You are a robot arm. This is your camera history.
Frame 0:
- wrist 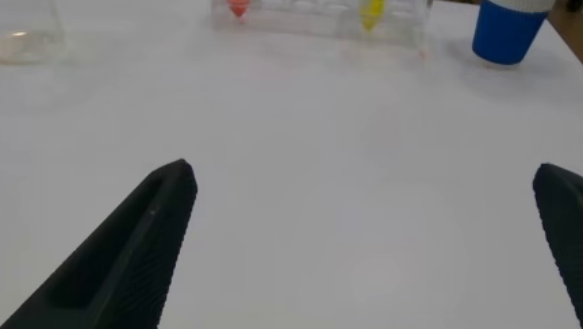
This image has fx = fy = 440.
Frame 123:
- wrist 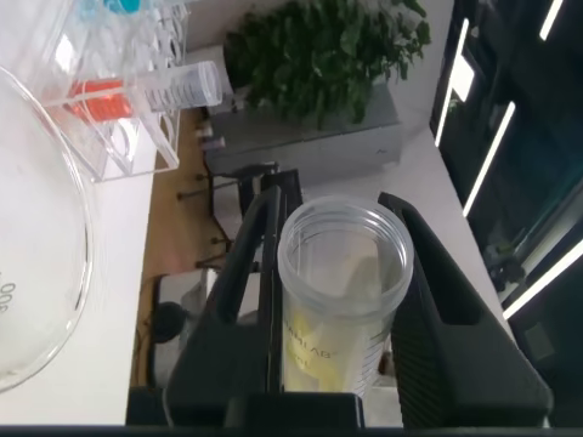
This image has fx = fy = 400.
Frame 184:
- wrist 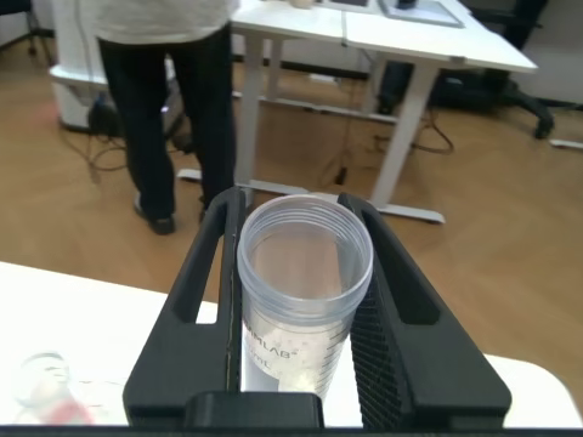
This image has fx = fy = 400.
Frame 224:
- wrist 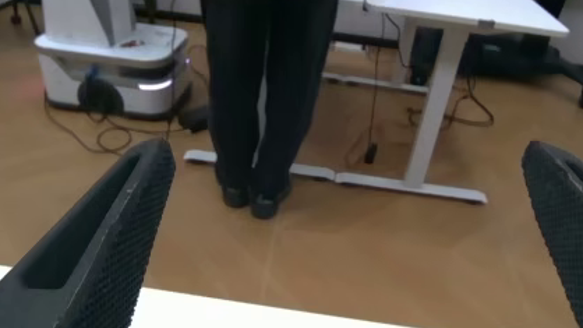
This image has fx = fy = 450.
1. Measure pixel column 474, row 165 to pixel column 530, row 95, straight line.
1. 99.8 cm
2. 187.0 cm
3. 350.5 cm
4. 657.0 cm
1.
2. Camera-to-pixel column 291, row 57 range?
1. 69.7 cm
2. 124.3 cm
2.
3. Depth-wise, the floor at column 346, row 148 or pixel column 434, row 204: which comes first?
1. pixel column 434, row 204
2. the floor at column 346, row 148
1.
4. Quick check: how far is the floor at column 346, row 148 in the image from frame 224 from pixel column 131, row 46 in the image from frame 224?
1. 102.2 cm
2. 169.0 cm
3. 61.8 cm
1.
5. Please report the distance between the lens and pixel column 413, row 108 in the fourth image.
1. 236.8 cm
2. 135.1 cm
1.
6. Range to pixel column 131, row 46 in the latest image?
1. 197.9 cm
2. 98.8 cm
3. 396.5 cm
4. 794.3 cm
1.
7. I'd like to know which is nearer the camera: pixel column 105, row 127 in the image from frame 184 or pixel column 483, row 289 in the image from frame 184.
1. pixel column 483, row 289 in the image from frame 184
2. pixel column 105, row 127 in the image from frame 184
1.
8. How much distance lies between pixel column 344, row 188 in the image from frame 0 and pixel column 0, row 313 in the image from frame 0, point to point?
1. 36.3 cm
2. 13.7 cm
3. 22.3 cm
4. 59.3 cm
3.
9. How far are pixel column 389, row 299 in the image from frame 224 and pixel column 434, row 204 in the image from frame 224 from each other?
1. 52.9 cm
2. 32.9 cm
1.
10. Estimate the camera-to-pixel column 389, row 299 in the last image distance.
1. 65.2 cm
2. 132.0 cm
2.
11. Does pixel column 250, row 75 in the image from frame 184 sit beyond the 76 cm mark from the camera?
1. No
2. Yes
2.
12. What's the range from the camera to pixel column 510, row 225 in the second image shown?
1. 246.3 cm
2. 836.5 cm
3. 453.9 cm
3.
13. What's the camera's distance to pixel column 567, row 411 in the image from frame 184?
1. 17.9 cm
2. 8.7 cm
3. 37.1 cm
3.
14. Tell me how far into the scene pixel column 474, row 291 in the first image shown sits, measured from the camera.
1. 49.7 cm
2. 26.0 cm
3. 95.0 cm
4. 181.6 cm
2.
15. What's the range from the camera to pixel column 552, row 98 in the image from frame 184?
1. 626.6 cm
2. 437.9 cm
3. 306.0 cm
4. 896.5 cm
3.
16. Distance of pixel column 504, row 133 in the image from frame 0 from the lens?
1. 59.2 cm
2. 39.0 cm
2.
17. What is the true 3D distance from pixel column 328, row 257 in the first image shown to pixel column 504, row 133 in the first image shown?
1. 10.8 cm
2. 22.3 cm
2.
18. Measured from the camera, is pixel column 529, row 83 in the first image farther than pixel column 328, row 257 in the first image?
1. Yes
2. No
1.
